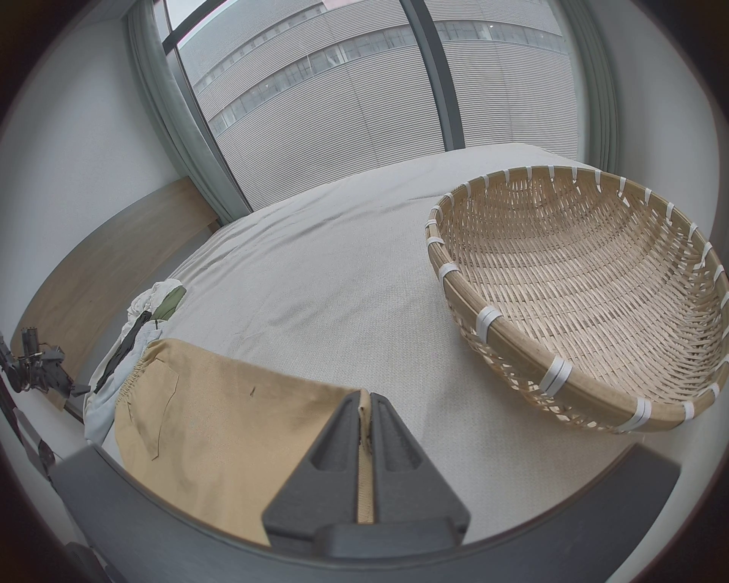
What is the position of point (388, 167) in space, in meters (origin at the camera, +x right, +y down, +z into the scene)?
(0.113, -0.566, 0.792)

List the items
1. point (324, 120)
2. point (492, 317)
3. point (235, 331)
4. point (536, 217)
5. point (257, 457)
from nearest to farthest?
point (492, 317), point (257, 457), point (536, 217), point (235, 331), point (324, 120)

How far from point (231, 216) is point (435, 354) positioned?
1493 mm

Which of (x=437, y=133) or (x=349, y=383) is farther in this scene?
(x=437, y=133)

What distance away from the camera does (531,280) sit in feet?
0.49

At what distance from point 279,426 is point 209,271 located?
615 mm

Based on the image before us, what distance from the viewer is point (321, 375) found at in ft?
0.52

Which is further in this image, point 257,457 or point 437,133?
point 437,133

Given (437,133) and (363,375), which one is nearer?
(363,375)

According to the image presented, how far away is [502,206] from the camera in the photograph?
19.5cm

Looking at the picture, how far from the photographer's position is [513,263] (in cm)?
17.0

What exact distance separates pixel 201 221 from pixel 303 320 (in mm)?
1363

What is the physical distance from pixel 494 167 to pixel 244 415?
0.70 meters

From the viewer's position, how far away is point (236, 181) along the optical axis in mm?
1088

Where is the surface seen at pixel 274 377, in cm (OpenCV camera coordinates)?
(-7.9, 7.6, 15.8)

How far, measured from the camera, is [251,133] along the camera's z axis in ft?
2.92

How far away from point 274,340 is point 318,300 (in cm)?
7.0

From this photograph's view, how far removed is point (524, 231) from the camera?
18.6 centimetres

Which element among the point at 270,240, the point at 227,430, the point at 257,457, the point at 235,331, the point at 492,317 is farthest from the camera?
the point at 270,240

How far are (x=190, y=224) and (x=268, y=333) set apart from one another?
129.4 centimetres

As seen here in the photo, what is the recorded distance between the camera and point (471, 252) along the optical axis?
0.594 feet

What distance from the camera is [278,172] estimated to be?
1.05 meters

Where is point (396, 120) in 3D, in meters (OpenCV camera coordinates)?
(0.176, -0.915, 0.833)
